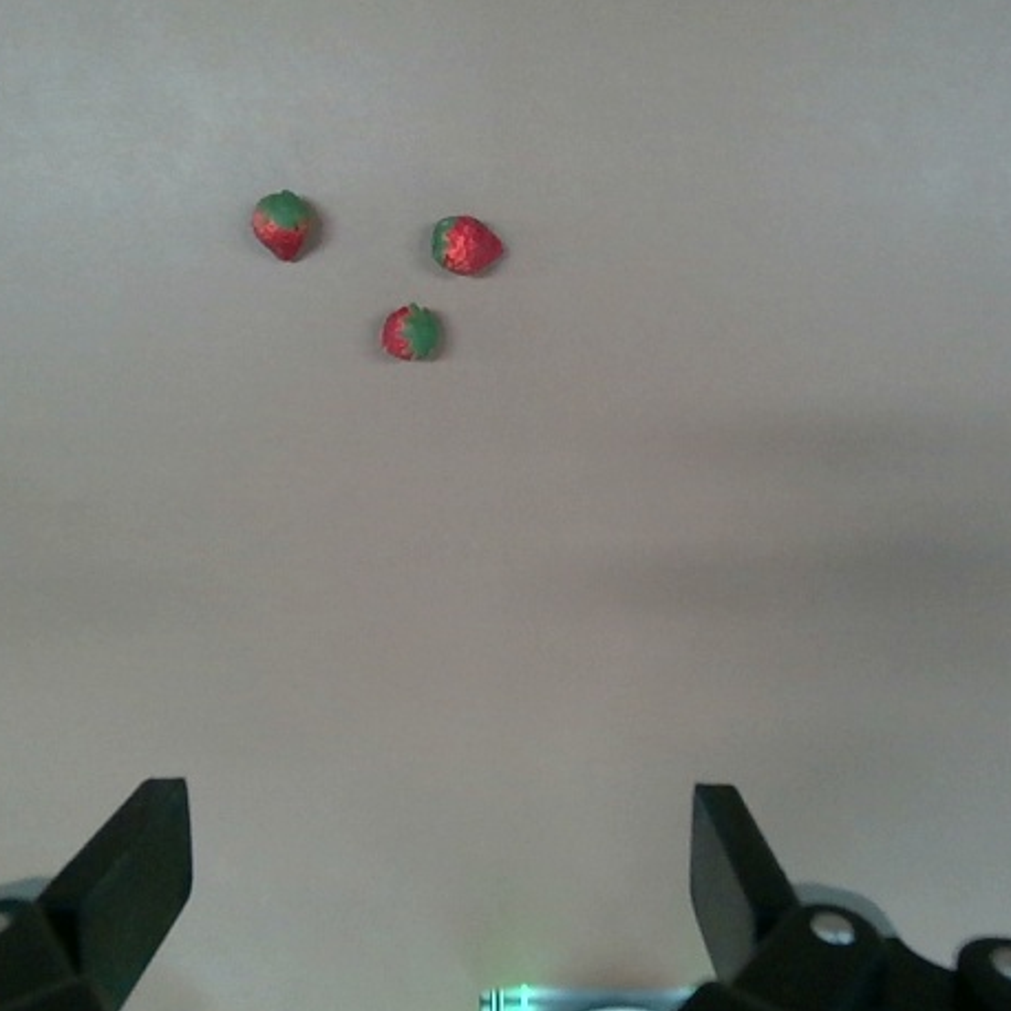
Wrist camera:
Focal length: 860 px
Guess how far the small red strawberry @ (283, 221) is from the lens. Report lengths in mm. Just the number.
465
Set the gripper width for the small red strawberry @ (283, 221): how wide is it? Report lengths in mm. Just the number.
31
